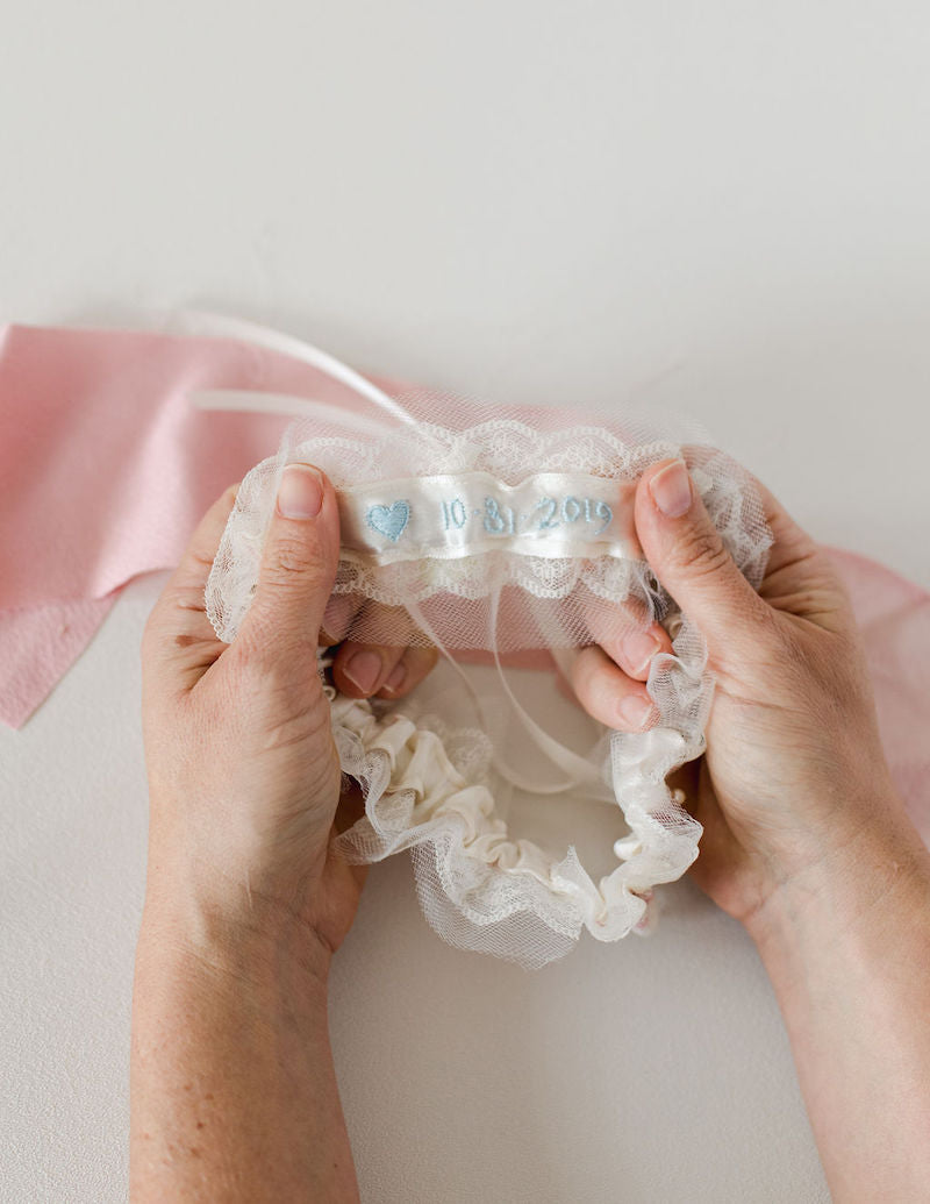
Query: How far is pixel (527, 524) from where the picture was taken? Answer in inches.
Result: ~17.3 inches
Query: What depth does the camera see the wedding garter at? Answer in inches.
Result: ~18.7 inches
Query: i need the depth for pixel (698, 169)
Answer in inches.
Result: ~23.5 inches
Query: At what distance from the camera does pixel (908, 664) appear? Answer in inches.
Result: ~21.0 inches
